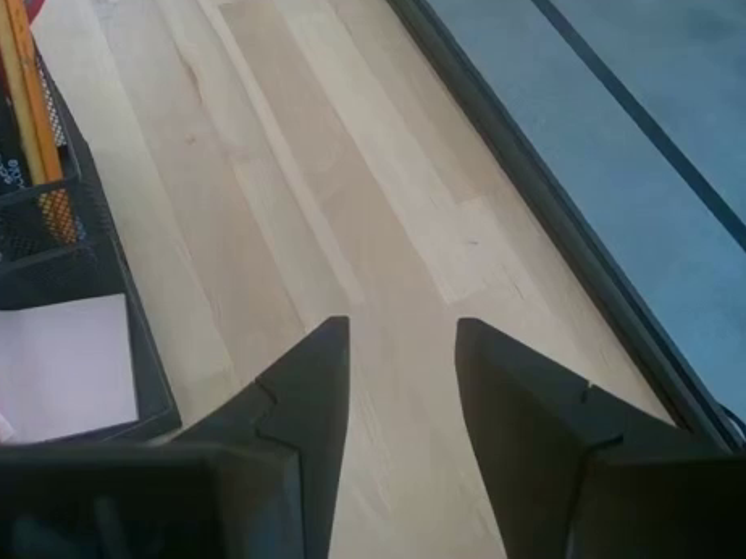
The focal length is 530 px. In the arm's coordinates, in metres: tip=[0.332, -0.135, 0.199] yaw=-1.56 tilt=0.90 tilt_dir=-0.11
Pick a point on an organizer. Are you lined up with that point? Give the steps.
Organizer: pixel (46, 225)
Going straight down, the gripper lands at: (317, 488)
Error right in the image ~ -0.152 m
Error up in the image ~ 0.116 m
Image right, in the arm's axes = (cos(yaw), sin(yaw)) = (cos(-1.56), sin(-1.56)) = (0.011, -1.000)
Image up, in the arm's axes = (-sin(yaw), cos(yaw)) = (1.000, 0.011)
Move = error right * image right + error up * image up = -0.152 * (0.011, -1.000) + 0.116 * (1.000, 0.011) = (0.114, 0.153) m
Target = tip + move = (0.332, -0.135) + (0.114, 0.153) = (0.446, 0.018) m
Length of the move = sqrt(0.114**2 + 0.153**2) = 0.191 m
Lined up (within 0.02 m)? 0.191 >= 0.02, so no
